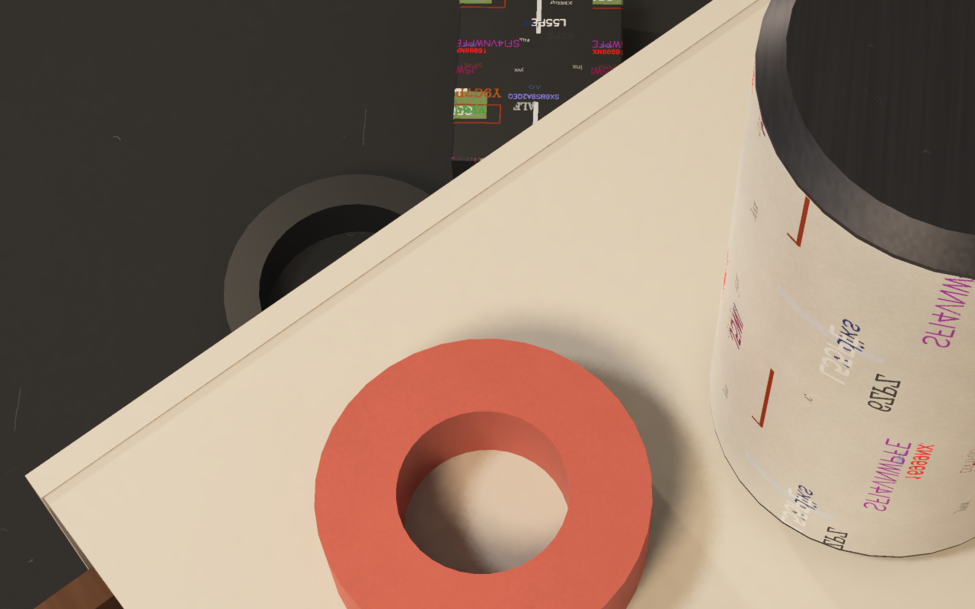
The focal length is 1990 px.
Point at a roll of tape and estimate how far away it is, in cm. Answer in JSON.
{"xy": [474, 416], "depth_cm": 37.4}
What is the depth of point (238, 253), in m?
0.824
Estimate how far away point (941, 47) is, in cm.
28.2
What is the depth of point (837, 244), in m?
0.280
